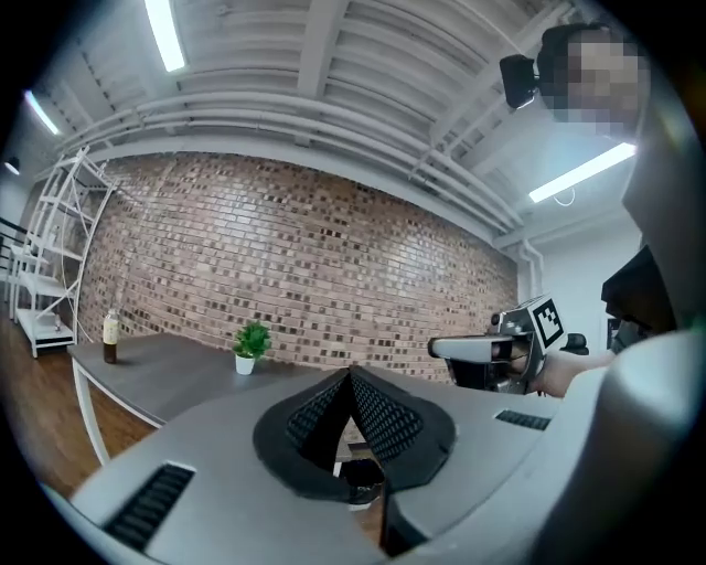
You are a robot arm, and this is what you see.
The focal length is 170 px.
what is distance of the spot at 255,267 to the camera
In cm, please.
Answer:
Estimated at 107.9 cm.
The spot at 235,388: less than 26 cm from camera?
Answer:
No.
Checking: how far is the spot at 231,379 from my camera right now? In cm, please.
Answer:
62.0 cm.
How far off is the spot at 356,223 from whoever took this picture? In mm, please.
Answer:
1357 mm or so.
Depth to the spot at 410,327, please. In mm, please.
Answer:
The spot at 410,327 sits about 1361 mm away.
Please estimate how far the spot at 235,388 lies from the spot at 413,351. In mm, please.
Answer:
approx 1299 mm
